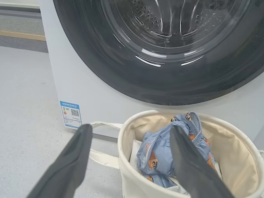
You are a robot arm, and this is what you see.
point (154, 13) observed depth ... 445 mm
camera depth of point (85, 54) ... 469 mm
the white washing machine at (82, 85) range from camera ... 588 mm
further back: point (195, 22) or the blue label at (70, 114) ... the blue label at (70, 114)
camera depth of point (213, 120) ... 509 mm
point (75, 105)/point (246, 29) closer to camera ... point (246, 29)
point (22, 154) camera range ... 662 mm
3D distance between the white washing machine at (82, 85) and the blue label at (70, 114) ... 145 mm
